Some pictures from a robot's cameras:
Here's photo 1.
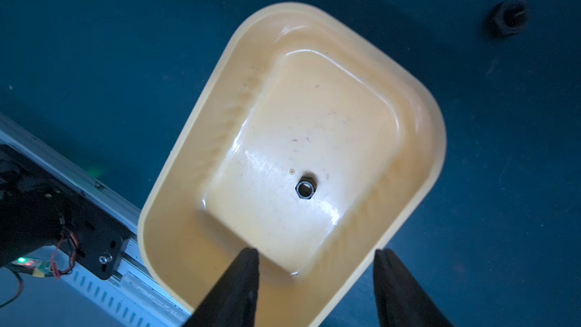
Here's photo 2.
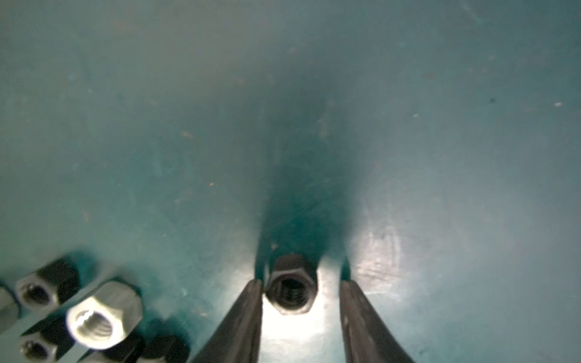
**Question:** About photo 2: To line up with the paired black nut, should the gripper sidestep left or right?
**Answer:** left

